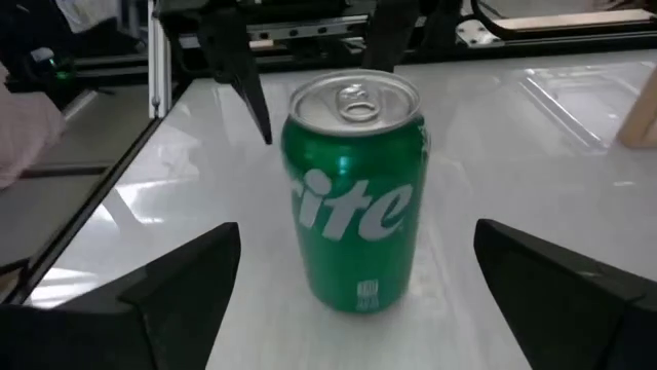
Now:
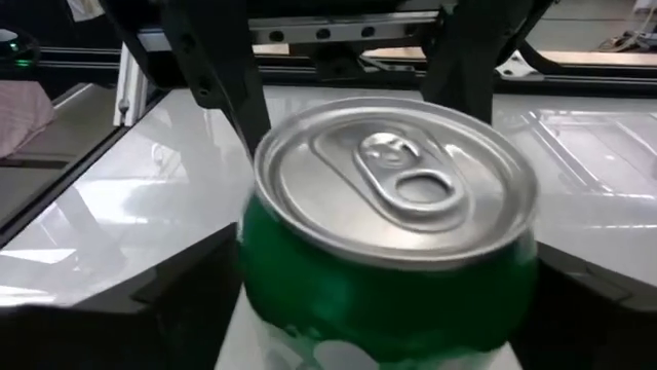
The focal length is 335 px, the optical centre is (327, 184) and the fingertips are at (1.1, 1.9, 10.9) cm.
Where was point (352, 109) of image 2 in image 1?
[332, 79]
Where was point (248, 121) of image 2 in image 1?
[252, 94]
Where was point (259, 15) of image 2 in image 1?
[254, 22]
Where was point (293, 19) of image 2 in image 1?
[274, 24]
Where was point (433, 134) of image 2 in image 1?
[374, 85]
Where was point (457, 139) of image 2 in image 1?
[385, 85]
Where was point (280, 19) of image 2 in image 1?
[267, 24]
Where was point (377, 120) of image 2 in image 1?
[345, 83]
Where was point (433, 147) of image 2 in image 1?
[373, 90]
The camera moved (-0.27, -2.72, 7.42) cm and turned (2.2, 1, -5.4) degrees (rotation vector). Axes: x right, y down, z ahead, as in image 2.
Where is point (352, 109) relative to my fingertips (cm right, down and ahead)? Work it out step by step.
Match in image 1: (332, 79)
Lens distortion: small, but the point shifts too little to triangulate reliably
Depth ≈ 10.2 cm
Right of the camera = (x - centre x) * depth / focal length = (352 - 327) * 10.2 / 335 = 0.8 cm
Down from the camera = (y - centre y) * depth / focal length = (109 - 184) * 10.2 / 335 = -2.3 cm
From the fingertips = (right, down, depth) - fingertips = (0.8, -2.3, 10.2) - (1.1, 1.9, 10.9) = (-0.3, -4.2, -0.7) cm
Would closing now pinch that exact spot? no
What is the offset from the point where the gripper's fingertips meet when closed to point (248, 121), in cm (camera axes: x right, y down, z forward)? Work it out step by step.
Match in image 1: (252, 94)
Lens distortion: small
Corrected for the turn = (252, 94) rotated by (-2.2, -1, 5.4) degrees = (255, 100)
Disparity in y = 100 - 121 = -21 px
Pixels from centre = 100 - 184 = -84 px
Depth = (focal length * move down - pixels from centre * move ahead) / disparity = (335 * (-2.72) - (-84) * 7.42) / (-21) = (-911.2 - (-623.28)) / (-21) = -287.92 / (-21) = 13.7 cm
Right of the camera = (x - centre x) * depth / focal length = (248 - 327) * 13.7 / 335 = -3.2 cm
Down from the camera = (y - centre y) * depth / focal length = (121 - 184) * 13.7 / 335 = -2.6 cm
From the fingertips = (right, down, depth) - fingertips = (-3.2, -2.6, 13.7) - (1.1, 1.9, 10.9) = (-4.3, -4.5, 2.8) cm
Would closing now pinch that exact spot? no
